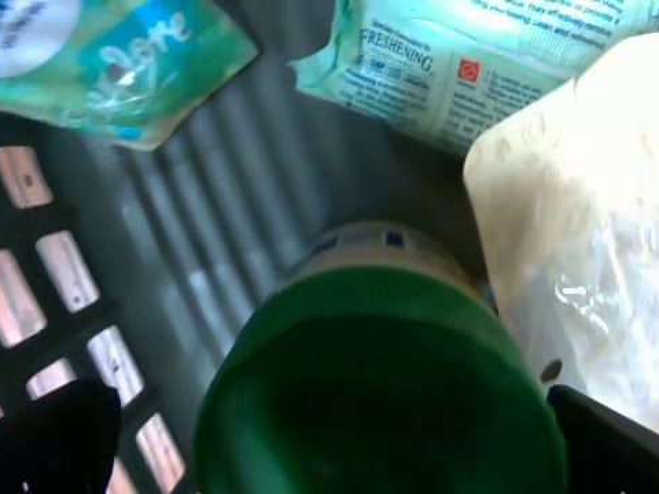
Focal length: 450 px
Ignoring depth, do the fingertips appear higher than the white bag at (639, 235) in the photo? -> no
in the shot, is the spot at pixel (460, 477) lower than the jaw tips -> yes
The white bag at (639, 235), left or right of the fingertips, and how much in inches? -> right by 2.8 inches
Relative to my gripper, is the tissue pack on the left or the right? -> left
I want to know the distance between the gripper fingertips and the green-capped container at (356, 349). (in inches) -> roughly 1.2 inches
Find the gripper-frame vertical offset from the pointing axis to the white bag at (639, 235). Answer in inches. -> up by 1.2 inches
